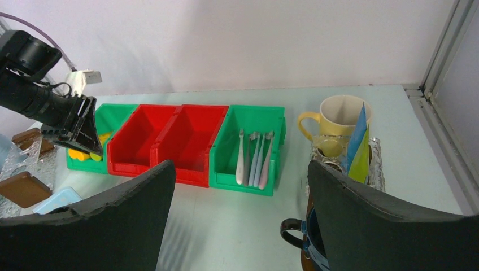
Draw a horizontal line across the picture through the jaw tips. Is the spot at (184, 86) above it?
Yes.
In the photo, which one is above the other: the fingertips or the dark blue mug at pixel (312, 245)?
In the photo, the fingertips are above the dark blue mug at pixel (312, 245).
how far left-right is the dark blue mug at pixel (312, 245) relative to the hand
8.2 cm right, more or less.
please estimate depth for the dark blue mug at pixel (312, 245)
Maybe 27.8 cm.
